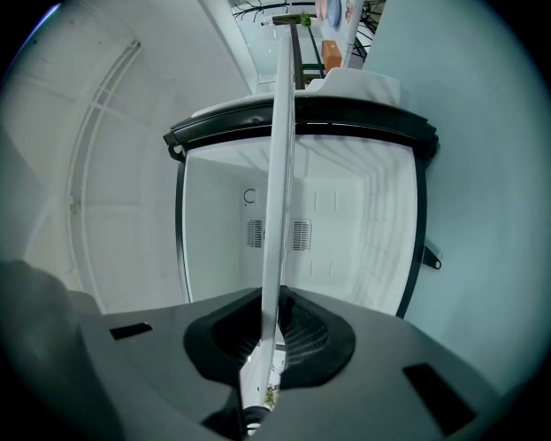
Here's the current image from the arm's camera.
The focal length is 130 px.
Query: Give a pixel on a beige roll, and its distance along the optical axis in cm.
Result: This image doesn't seem to have a beige roll in it.
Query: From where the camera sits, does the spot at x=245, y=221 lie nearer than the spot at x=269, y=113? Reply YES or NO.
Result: NO.
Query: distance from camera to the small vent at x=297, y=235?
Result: Around 38.1 cm.
